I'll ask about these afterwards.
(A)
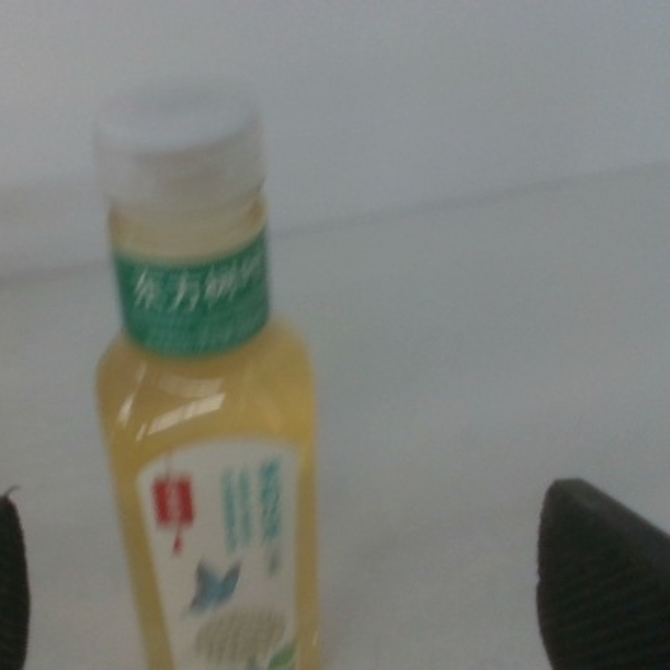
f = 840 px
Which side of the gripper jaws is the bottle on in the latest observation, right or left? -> left
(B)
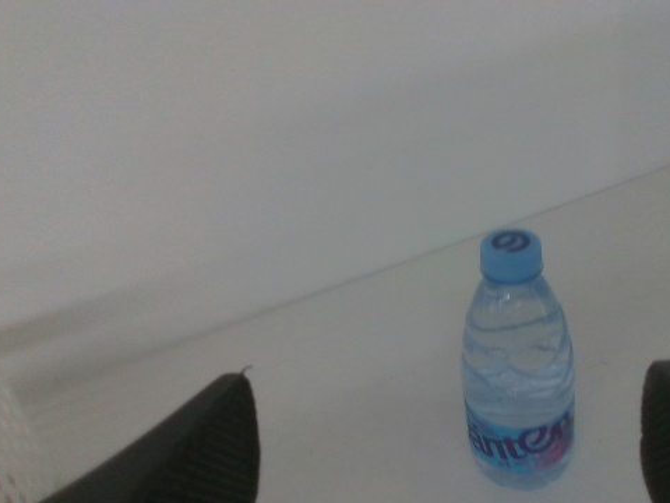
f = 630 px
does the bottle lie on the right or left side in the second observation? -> right
